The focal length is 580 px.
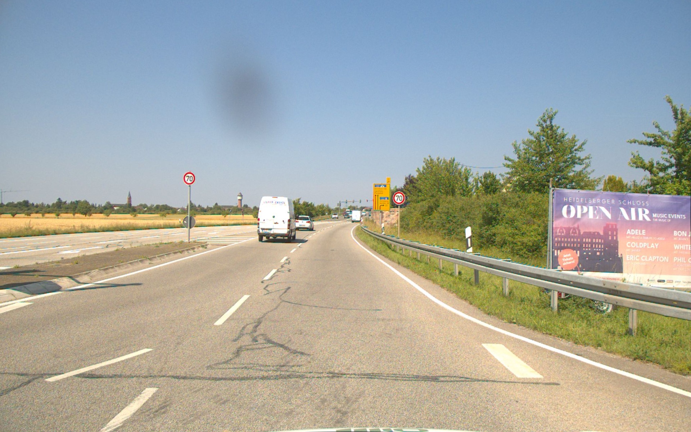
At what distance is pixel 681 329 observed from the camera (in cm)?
844

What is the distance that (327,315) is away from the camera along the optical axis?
29.9 ft

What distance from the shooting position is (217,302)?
10.3 meters

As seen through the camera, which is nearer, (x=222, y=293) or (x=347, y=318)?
(x=347, y=318)

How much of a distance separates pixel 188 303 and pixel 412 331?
14.2 feet

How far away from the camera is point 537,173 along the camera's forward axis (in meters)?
28.2

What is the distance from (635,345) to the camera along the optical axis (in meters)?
6.74

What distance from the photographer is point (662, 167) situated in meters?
21.8

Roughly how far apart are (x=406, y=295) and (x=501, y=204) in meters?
18.0

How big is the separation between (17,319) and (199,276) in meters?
6.37

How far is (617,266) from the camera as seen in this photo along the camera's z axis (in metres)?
11.2

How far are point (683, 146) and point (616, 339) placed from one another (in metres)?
16.1

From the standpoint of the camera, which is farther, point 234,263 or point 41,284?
point 234,263

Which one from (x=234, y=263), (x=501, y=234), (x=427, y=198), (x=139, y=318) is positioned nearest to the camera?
(x=139, y=318)

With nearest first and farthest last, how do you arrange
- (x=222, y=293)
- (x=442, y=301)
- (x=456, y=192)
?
(x=442, y=301)
(x=222, y=293)
(x=456, y=192)

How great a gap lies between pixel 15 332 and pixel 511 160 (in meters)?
26.8

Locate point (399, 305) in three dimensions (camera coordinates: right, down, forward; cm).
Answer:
(86, 158, 1034)

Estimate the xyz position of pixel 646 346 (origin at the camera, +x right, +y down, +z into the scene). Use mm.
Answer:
(3373, 1457, 6638)

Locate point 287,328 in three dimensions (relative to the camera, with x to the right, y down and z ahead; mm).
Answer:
(-886, 1518, 8012)

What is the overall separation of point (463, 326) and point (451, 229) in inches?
1062

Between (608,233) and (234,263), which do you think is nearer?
(608,233)

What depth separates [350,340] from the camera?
7.27 meters

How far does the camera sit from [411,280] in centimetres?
1463
